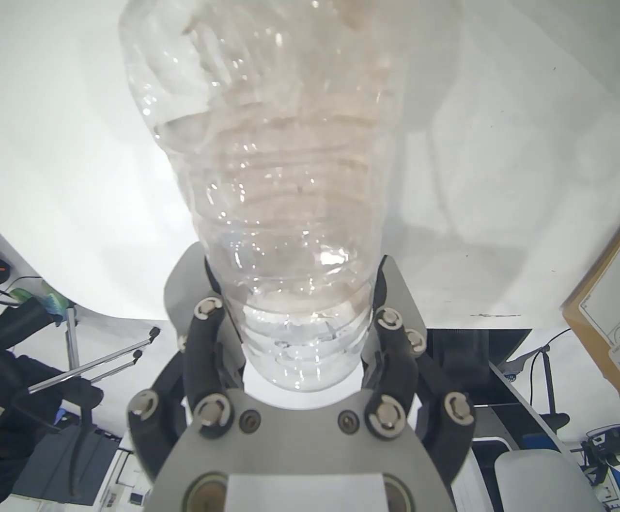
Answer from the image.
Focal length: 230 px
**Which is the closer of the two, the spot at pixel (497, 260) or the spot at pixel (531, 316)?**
the spot at pixel (497, 260)

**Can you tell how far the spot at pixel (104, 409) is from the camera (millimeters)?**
2341 mm

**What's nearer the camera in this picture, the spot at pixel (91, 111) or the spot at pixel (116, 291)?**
the spot at pixel (91, 111)

